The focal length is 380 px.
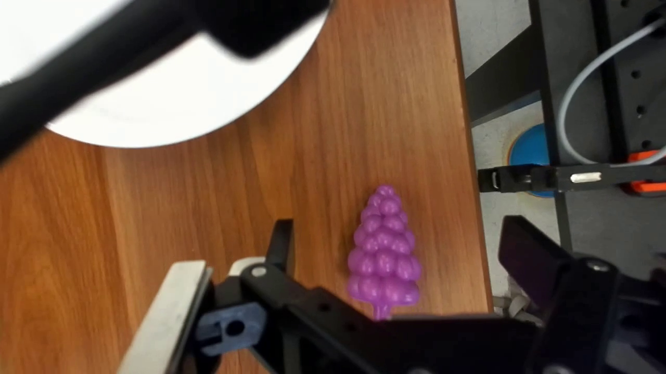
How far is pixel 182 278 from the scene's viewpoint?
4.22 inches

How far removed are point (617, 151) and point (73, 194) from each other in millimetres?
404

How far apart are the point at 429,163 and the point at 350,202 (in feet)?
0.20

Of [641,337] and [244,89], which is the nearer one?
[641,337]

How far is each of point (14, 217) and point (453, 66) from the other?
1.078ft

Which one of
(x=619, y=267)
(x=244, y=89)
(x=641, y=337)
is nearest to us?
(x=641, y=337)

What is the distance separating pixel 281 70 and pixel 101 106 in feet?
0.38

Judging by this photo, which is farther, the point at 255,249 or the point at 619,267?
the point at 619,267

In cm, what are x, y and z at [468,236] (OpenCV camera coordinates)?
(9.3, 3.3, 26.4)

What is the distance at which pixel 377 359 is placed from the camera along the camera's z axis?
71 millimetres

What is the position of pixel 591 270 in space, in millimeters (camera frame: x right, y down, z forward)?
(76, 24, 113)

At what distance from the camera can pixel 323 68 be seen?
0.26 metres

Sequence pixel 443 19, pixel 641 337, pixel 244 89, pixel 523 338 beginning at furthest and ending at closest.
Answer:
1. pixel 443 19
2. pixel 244 89
3. pixel 641 337
4. pixel 523 338

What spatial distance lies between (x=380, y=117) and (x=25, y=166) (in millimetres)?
255

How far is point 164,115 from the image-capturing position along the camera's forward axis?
0.23 meters

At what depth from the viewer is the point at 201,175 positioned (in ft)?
0.87

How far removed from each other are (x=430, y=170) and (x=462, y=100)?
0.05 meters

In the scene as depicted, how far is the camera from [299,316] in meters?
0.09

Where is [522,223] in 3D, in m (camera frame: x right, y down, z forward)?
(0.073, 0.013, 0.147)

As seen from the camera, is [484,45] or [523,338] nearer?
[523,338]

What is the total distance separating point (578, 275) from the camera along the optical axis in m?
0.11

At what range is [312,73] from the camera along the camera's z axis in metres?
0.26

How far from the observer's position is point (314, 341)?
0.08 m
